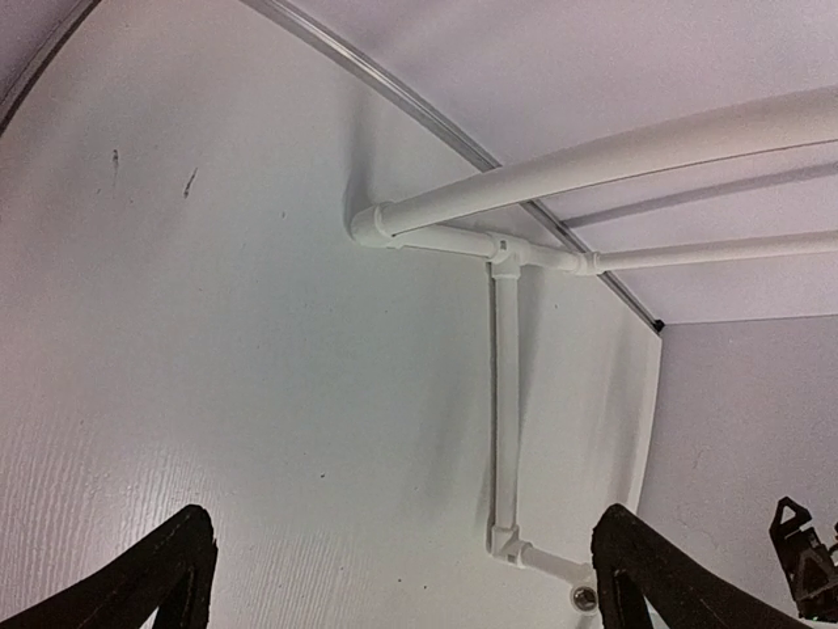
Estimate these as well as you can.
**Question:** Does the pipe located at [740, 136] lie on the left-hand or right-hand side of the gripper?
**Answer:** right

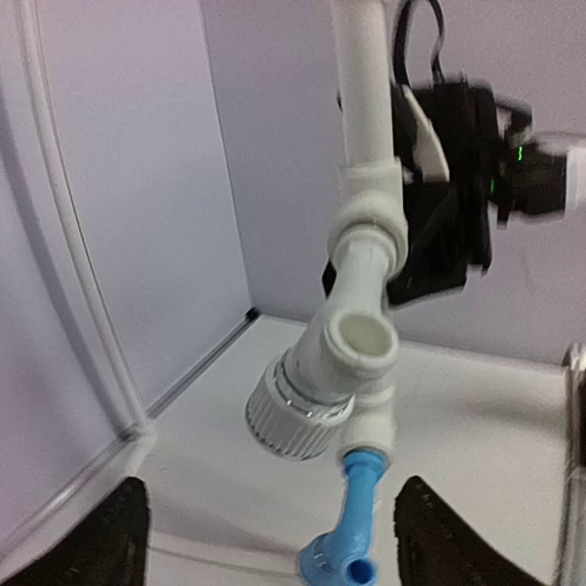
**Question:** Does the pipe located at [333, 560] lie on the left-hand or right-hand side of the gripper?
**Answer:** right

